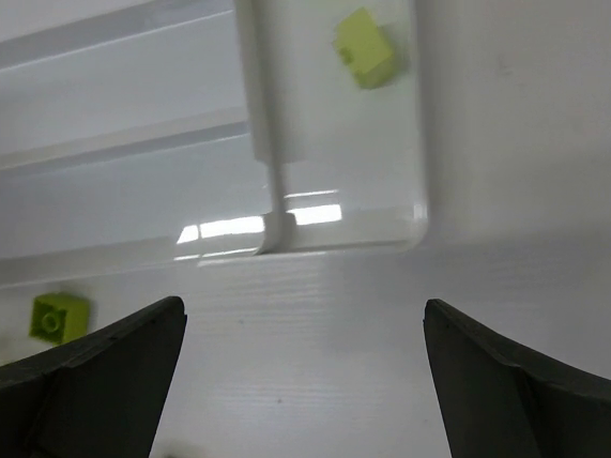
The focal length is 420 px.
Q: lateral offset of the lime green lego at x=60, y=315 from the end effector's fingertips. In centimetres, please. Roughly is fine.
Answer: 18cm left, roughly.
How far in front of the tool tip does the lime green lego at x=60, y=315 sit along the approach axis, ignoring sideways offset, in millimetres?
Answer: Around 78mm forward.
